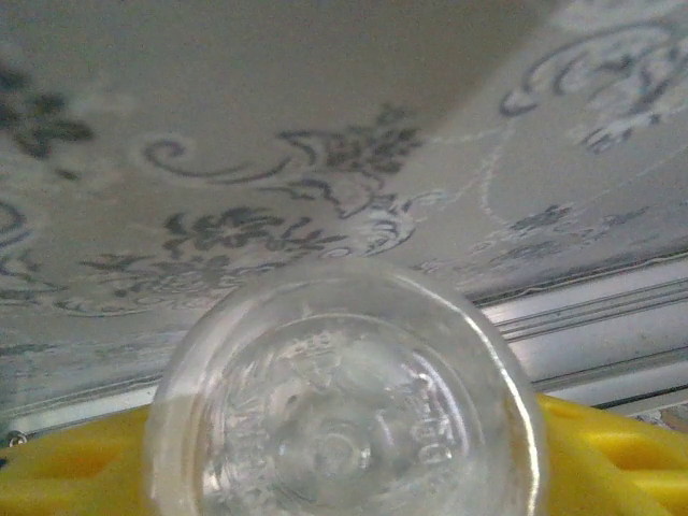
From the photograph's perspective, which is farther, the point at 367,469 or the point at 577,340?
the point at 577,340

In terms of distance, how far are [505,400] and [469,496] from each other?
0.051ft

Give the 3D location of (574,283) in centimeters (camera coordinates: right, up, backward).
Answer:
(10.4, -1.1, -19.3)

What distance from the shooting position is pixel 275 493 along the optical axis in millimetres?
65

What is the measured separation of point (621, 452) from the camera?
0.069 m

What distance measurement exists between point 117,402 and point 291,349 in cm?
17.9

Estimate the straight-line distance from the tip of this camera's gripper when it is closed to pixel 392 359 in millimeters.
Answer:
28

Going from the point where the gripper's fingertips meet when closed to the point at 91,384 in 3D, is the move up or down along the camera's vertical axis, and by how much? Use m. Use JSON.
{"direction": "down", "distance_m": 0.023}

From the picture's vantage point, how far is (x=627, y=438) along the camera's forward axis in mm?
69

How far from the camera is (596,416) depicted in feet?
0.246

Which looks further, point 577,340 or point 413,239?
point 577,340

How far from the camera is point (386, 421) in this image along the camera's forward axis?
7.0 centimetres

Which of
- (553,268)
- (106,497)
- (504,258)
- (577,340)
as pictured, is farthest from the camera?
(577,340)

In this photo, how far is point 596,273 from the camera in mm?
192

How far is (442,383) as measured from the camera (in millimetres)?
70

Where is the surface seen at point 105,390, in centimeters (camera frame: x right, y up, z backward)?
(-12.0, -6.5, -20.6)

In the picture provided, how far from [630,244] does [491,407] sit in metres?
0.111

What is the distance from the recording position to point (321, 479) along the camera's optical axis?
6.7 cm

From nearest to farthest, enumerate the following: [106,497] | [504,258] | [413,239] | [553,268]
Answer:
[106,497], [413,239], [504,258], [553,268]

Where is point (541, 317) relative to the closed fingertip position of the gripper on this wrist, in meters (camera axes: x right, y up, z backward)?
(0.086, 0.008, -0.097)

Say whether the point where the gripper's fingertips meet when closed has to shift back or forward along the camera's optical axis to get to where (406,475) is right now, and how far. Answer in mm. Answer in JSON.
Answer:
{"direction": "back", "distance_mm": 26}

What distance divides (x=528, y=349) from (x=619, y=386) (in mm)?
37

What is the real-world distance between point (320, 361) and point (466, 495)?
0.031 meters

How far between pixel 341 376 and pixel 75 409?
0.198 metres

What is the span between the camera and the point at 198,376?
0.211ft

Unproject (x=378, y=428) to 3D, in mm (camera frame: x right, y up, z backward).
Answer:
(5, -28, -70)

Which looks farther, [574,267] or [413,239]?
[574,267]
